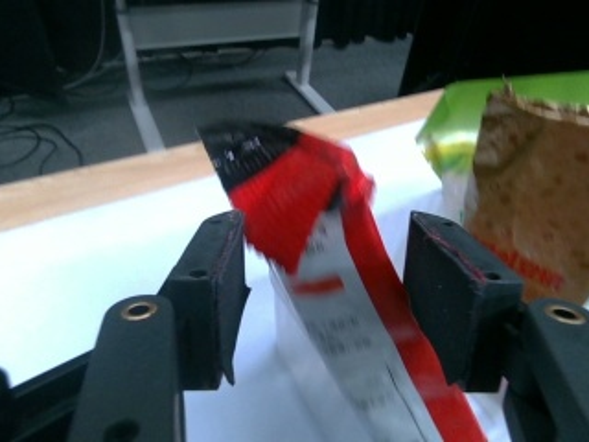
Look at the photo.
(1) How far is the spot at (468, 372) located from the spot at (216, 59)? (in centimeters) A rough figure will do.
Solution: 214cm
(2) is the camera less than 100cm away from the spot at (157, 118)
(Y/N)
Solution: N
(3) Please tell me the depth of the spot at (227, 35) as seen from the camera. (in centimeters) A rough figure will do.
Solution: 163cm
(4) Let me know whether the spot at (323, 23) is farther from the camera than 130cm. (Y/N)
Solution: Y
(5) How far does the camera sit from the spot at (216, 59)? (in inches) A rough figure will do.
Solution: 79in
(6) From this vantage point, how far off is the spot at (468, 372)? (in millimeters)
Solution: 77mm
